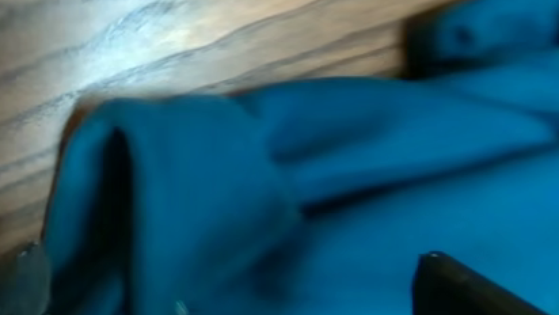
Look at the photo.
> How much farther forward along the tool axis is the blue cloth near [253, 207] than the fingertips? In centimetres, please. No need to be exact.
4 cm
